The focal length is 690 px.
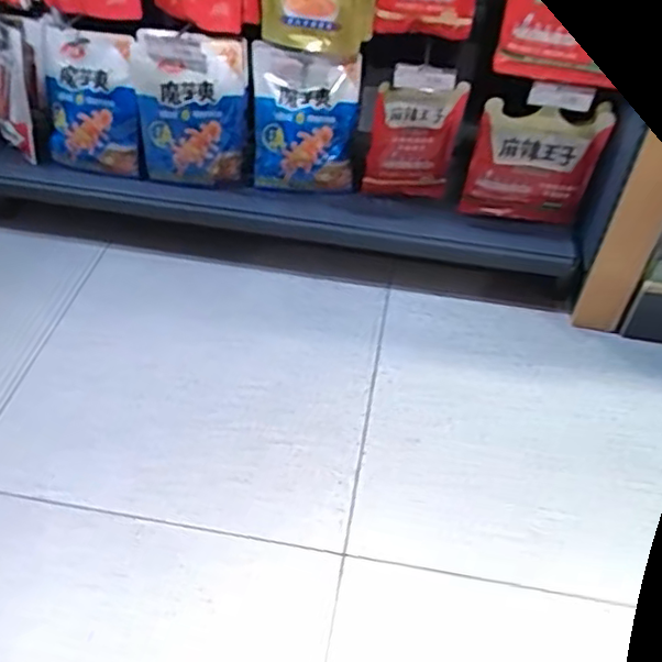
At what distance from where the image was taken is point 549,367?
123.6cm

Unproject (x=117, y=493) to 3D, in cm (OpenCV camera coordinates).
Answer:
(-31.7, 24.0, 102.5)

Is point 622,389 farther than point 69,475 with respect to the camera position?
Yes

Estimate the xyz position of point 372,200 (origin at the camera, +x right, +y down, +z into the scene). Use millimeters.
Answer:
(81, -257, 1365)

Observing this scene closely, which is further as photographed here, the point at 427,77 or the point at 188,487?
the point at 427,77

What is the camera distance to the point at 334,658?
0.920m

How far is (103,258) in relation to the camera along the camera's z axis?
1.406m

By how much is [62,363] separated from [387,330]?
59.7cm

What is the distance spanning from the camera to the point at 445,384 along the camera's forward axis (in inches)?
47.24

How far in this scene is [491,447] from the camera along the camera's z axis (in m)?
1.123

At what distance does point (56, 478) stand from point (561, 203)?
0.987m

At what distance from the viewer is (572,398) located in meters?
1.196

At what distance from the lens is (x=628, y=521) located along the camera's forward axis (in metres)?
1.039

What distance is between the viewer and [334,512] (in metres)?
1.023

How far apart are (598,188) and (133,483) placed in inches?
35.83

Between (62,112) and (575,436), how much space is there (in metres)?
1.110

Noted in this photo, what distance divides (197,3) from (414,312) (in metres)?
0.689

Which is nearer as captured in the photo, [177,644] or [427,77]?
[177,644]

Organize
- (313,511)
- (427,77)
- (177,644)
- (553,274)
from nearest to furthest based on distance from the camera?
(177,644), (313,511), (427,77), (553,274)

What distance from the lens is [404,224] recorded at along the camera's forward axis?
1319 millimetres

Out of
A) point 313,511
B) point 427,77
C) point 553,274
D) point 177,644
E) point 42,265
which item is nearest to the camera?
point 177,644

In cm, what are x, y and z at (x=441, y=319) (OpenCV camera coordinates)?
(21.2, -2.2, 132.8)

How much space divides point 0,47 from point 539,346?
1140 millimetres
